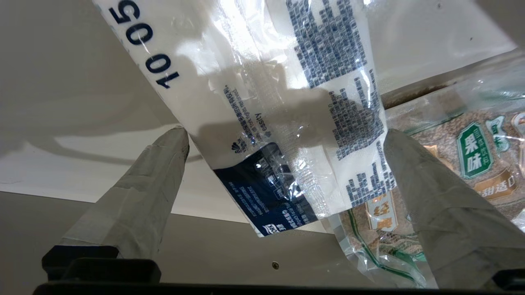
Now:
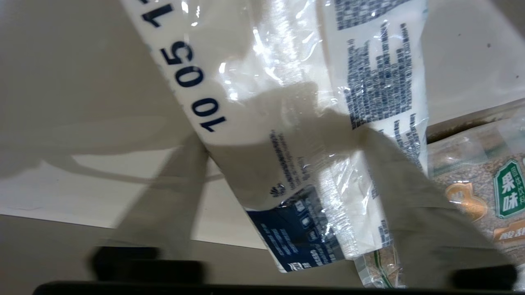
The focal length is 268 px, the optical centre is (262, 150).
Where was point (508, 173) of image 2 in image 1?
[471, 135]
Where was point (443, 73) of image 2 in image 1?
[400, 40]
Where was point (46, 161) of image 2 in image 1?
[30, 142]
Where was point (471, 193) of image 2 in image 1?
[437, 155]
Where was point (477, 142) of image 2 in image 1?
[438, 105]
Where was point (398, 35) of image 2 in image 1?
out of view
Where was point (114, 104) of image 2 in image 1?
[88, 83]
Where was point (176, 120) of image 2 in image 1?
[148, 97]
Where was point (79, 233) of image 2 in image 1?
[69, 213]
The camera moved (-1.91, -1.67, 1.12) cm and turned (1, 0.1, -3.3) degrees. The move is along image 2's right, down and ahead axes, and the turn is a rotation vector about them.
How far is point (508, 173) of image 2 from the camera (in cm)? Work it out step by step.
Same point in image 1: (471, 135)
Lens distortion: small
With the camera's turn undone = (471, 135) rotated by (-1, -0.1, 3.3) degrees = (471, 152)
Disparity in x = 471 − 508 = -37 px
Pixels from centre = 471 − 262 = 209 px
Depth = (focal length × move right − pixels from centre × move ahead) / disparity = (268 × (-1.91) − 209 × 1.12) / (-37) = (-511.88 − 234.08) / (-37) = -745.96 / (-37) = 20.2 cm
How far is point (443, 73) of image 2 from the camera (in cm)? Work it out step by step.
Same point in image 1: (400, 40)
Lens distortion: small
With the camera's turn undone = (400, 40) rotated by (-1, -0.1, 3.3) degrees = (404, 54)
Disparity in x = 404 − 443 = -39 px
Pixels from centre = 404 − 262 = 142 px
Depth = (focal length × move right − pixels from centre × move ahead) / disparity = (268 × (-1.91) − 142 × 1.12) / (-39) = (-511.88 − 159.04) / (-39) = -670.92 / (-39) = 17.2 cm
